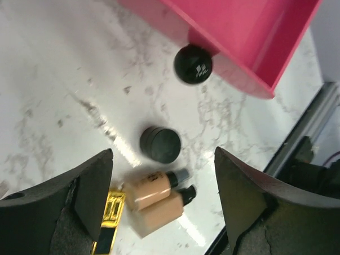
- fingertip-to-black knob @ (x=193, y=64) distance: 6.9 centimeters
